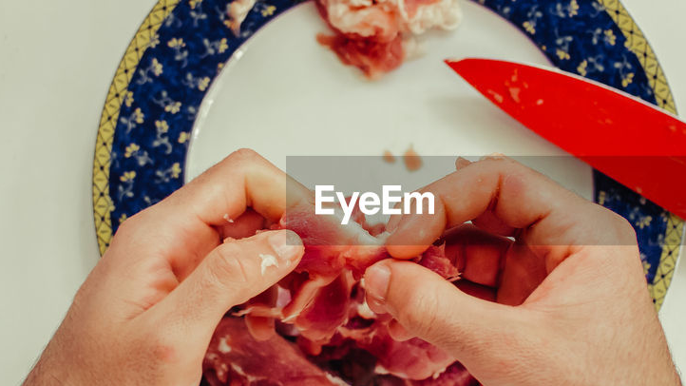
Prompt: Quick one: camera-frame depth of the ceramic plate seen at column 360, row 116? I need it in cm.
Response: About 40.9 cm.

